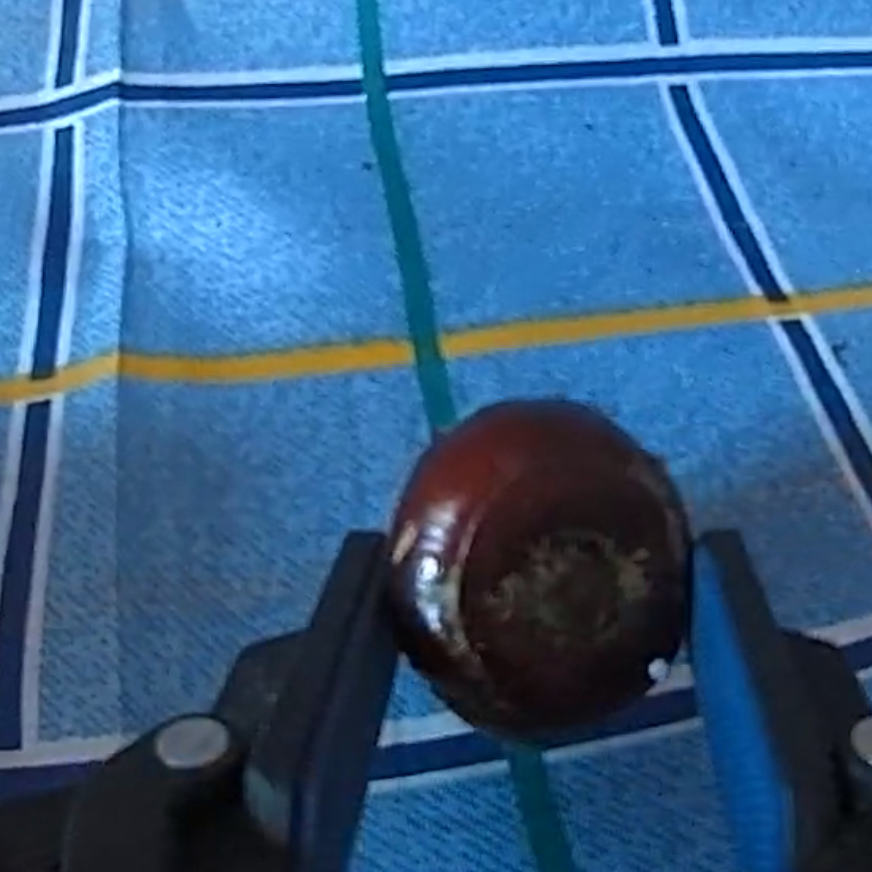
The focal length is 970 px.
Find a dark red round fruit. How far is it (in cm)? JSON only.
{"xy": [542, 565], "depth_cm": 10.5}
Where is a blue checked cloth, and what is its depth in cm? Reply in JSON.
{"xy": [410, 122], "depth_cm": 22.4}
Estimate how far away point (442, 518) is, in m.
0.104
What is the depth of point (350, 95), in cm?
22.6
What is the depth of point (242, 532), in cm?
15.1
